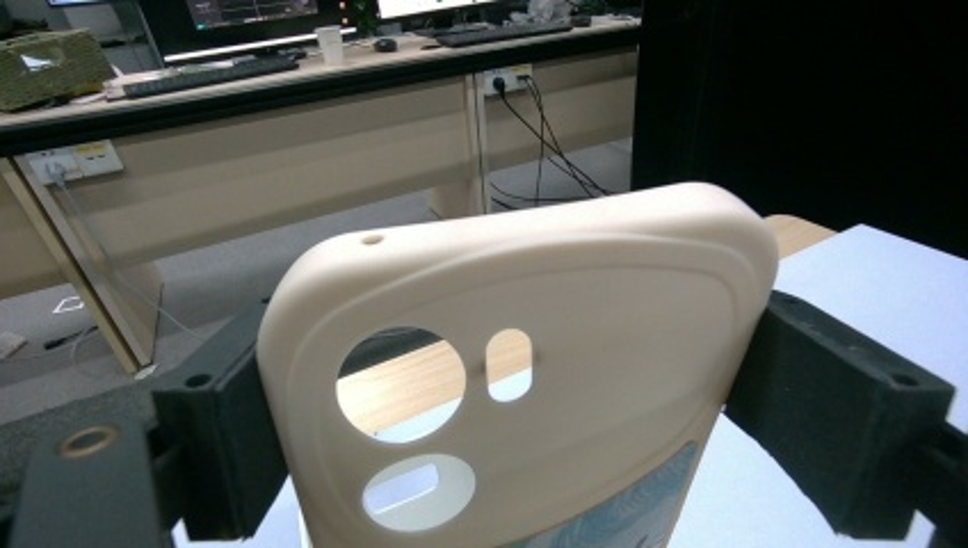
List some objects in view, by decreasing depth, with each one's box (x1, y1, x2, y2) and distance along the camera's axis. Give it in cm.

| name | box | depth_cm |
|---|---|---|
| white power socket | [482, 64, 532, 96] | 158.4 |
| black computer mouse | [372, 37, 397, 53] | 153.0 |
| black computer keyboard | [436, 21, 573, 48] | 150.0 |
| black computer keyboard | [123, 55, 299, 98] | 142.4 |
| white paper cup | [315, 25, 342, 64] | 140.4 |
| green box | [0, 30, 114, 112] | 121.1 |
| white power socket | [25, 142, 123, 185] | 117.2 |
| white paper sheet | [669, 226, 968, 548] | 46.4 |

